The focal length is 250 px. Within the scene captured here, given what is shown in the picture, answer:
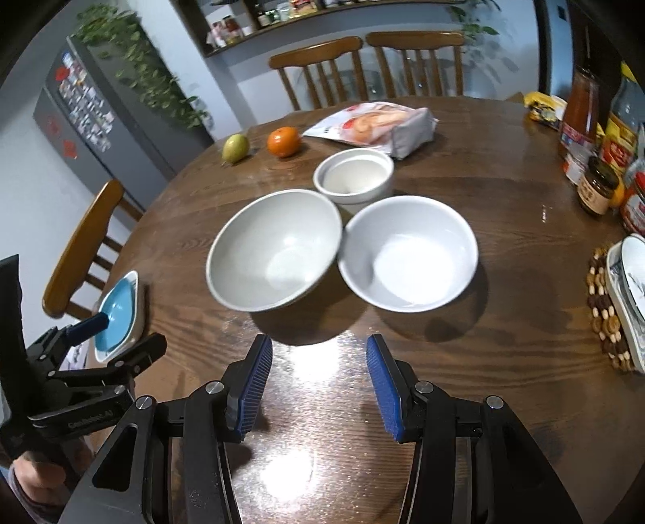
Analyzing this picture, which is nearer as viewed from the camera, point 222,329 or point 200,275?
point 222,329

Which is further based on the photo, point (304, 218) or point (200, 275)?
point (200, 275)

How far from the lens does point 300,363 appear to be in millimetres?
217

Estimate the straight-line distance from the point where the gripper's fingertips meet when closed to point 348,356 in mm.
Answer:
89

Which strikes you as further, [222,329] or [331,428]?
[222,329]

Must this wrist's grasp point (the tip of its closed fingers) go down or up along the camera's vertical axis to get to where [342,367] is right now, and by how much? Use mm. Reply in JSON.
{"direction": "down", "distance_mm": 43}

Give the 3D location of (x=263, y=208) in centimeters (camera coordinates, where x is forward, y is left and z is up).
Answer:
(27.0, 6.4, 7.7)

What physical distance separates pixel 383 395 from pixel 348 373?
0.389 ft

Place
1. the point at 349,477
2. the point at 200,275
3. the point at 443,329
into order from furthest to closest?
the point at 200,275 > the point at 443,329 > the point at 349,477

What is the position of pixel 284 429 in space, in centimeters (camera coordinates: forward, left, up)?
(18.8, 3.1, -13.4)

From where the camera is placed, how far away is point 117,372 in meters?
0.103

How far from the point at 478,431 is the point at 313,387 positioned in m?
0.160

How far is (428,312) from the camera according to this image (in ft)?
0.674

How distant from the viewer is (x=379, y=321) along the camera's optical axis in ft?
0.708

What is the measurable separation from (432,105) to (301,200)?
405 mm

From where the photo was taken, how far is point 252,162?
45.1 cm

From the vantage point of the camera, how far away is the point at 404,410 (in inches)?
2.74

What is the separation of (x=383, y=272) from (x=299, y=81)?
52.36 inches

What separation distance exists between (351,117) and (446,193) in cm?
22.1

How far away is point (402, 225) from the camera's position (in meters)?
0.234

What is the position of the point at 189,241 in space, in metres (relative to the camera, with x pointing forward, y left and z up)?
(0.376, 0.220, 0.059)

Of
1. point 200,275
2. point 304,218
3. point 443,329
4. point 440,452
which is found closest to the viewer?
point 440,452

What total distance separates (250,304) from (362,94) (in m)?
1.122

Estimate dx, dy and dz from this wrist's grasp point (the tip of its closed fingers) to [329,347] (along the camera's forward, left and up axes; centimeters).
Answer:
(8.8, -0.8, -2.8)

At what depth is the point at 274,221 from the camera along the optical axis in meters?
0.276

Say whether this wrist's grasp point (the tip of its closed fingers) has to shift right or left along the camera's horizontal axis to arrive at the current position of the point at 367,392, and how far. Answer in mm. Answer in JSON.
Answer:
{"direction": "right", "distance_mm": 38}

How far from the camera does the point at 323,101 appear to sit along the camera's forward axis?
3.302 feet
